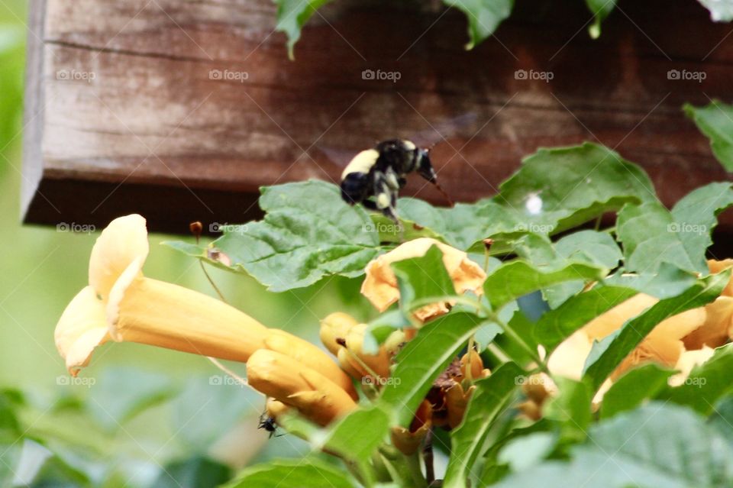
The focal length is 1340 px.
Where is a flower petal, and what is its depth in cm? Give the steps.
Location: (416, 248)
Opposite edges: (364, 279), (480, 266)
Size in the image = √((480 - 364)² + (279 - 266)²) = 117 px
True size ≈ 2.5 cm
Depth = focal length × true size / size in the image = 1340 × 2.5 / 117 = 28.6 cm
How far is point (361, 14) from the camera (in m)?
0.40
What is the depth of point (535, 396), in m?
0.28
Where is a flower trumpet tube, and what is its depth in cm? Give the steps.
Location: (147, 308)
Opposite edges: (83, 289), (263, 340)
Size in the image = √((263 - 83)² + (340 - 289)²) = 187 px
True size ≈ 4.1 cm
Depth = focal length × true size / size in the image = 1340 × 4.1 / 187 = 29.4 cm
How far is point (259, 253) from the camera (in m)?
0.31
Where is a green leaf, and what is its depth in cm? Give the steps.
Location: (300, 237)
Opposite edges: (169, 244), (375, 231)
Size in the image = √((375 - 169)² + (244 - 231)²) = 206 px
True size ≈ 4.9 cm
Depth = focal length × true size / size in the image = 1340 × 4.9 / 206 = 31.9 cm
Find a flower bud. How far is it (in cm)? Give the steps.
Location: (298, 386)
Opposite edges: (247, 361), (348, 412)
Size in the image = √((348 - 247)² + (412 - 361)²) = 113 px
True size ≈ 2.4 cm
Depth = focal length × true size / size in the image = 1340 × 2.4 / 113 = 28.5 cm
